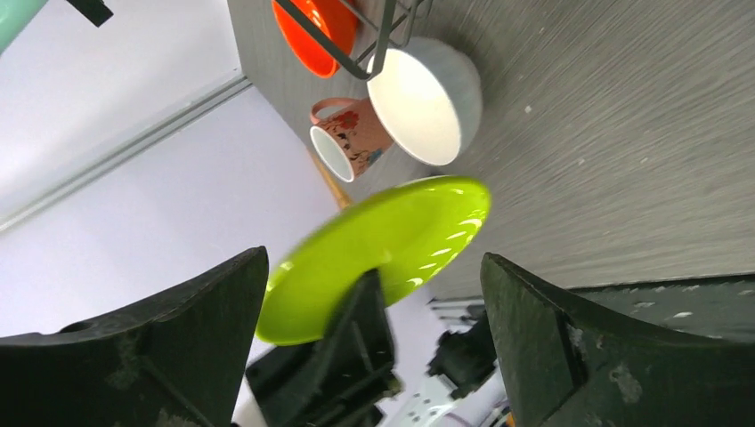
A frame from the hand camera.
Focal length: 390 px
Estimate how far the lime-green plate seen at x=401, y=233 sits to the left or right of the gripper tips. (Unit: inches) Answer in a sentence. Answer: The lateral shift required before the jaws line up with the lime-green plate seen at x=401, y=233 is 0.6 in right.
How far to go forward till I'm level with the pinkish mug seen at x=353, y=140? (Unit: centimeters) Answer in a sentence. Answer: Depth-wise, along the approach, the pinkish mug seen at x=353, y=140 lies in front of the fingers by 26.3 cm.
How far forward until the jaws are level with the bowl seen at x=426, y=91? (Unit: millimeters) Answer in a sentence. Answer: The forward offset of the bowl seen at x=426, y=91 from the gripper's fingertips along the tool axis is 199 mm.
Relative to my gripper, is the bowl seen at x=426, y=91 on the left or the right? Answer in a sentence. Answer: With respect to the fingers, the bowl seen at x=426, y=91 is located on the right.
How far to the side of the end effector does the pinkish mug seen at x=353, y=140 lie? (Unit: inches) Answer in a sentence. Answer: The lateral move that lines the hand up with the pinkish mug seen at x=353, y=140 is 1.1 in left.
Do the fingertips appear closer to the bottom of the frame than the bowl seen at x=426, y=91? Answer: Yes.
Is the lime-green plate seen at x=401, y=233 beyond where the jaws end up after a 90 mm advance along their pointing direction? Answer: No.
